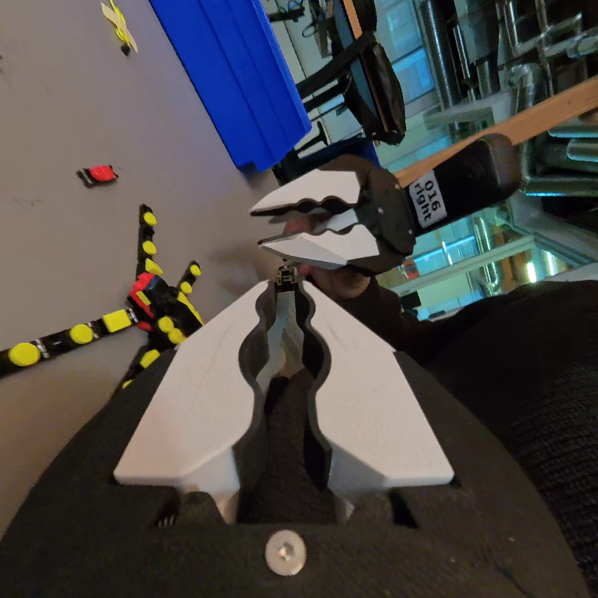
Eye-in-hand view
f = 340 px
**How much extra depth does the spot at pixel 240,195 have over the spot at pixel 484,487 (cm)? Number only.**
37.5

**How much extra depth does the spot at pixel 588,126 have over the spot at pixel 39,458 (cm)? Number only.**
245.6

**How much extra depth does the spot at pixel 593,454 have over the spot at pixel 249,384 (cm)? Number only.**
9.0

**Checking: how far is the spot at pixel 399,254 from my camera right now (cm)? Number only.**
28.8

